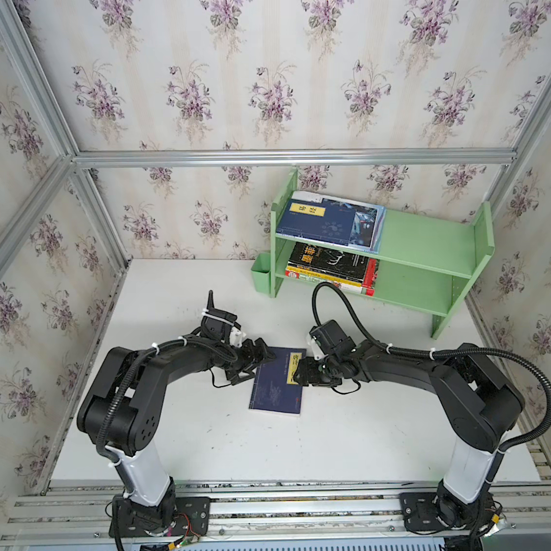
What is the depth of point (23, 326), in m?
0.805
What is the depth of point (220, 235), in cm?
122.0
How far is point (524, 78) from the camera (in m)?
0.867
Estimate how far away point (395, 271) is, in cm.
104.1
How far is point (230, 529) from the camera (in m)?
0.732
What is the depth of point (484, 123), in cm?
95.0
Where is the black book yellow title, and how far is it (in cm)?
(317, 258), 99.7 cm
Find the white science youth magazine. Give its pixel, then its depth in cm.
(367, 225), 93.8 cm
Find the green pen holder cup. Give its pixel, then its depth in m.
(260, 273), 1.077 m
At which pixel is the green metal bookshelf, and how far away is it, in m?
(418, 262), 0.852 m
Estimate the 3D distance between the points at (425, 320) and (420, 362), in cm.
56.0
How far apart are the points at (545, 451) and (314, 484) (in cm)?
58.8
